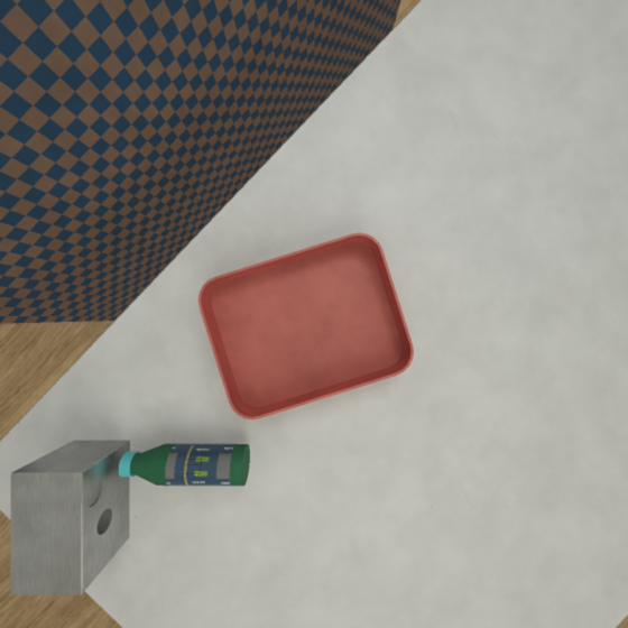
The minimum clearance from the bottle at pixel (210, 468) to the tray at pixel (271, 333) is 41mm.
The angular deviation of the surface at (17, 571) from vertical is 90°.
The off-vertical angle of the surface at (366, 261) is 90°.
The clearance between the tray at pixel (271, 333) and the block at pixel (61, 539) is 163mm.
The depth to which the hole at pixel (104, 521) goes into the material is 10mm.
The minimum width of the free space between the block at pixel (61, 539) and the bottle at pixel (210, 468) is 10mm.
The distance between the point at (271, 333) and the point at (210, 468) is 183mm.
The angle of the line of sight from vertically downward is 0°.
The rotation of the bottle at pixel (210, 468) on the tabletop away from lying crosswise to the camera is 0°.
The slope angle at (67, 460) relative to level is 90°.
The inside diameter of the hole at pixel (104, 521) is 27mm.
